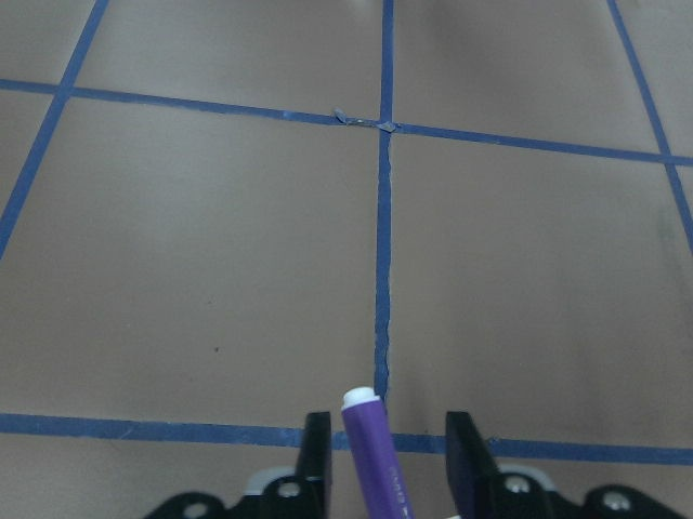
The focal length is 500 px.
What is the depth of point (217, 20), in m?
0.430
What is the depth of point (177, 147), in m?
0.364
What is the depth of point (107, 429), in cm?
27.2
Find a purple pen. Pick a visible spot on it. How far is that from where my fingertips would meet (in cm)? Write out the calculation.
Where the fingertips would meet: pixel (388, 441), depth ≈ 16.0 cm
Purple pen: pixel (379, 470), depth ≈ 17.1 cm
Forward = object depth − fingertip depth = 17.1 − 16.0 = 1.1 cm
Right of the fingertips ≈ -0.2 cm
Down from the fingertips ≈ 1.4 cm
Total distance = √(forward² + right² + down²) = √(1.1² + (-0.2)² + 1.4²) = 1.8 cm
